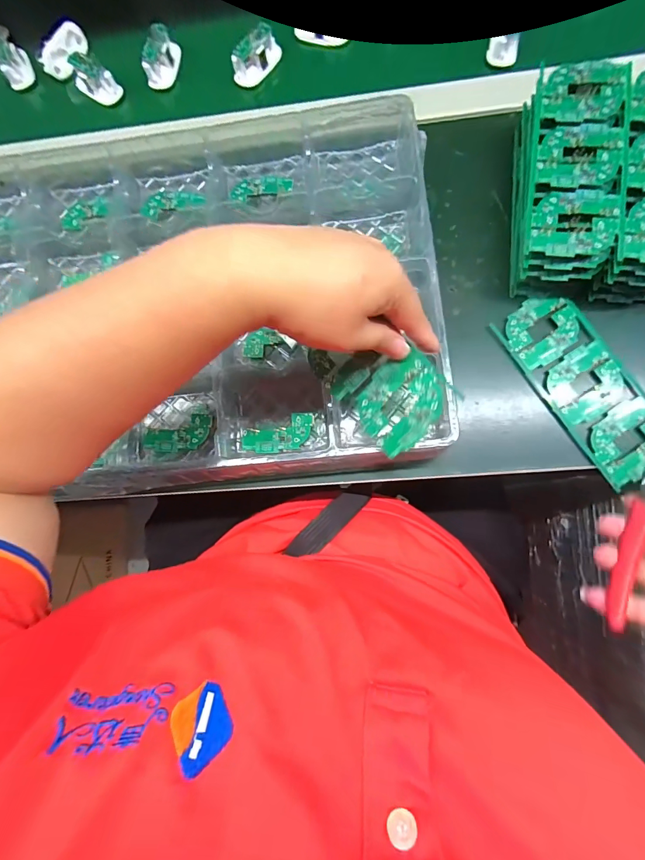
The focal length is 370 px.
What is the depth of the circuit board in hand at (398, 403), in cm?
26.3
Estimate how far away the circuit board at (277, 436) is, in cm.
31.5
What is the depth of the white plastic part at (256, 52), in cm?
38.9
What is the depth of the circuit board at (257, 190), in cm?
35.1
